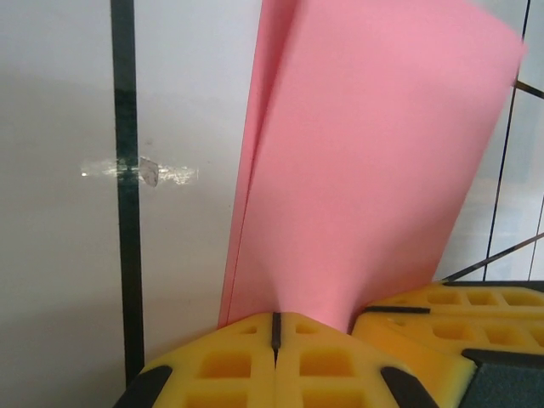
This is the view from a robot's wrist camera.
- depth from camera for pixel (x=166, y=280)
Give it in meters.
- 0.073 meters.
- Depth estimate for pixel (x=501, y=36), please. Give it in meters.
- 0.155 meters.
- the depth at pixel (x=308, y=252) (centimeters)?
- 9.9 centimeters.
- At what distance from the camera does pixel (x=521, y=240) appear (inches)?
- 9.2 inches.
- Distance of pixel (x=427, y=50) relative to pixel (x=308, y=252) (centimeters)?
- 8.5 centimeters.
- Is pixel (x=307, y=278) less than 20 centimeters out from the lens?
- Yes.
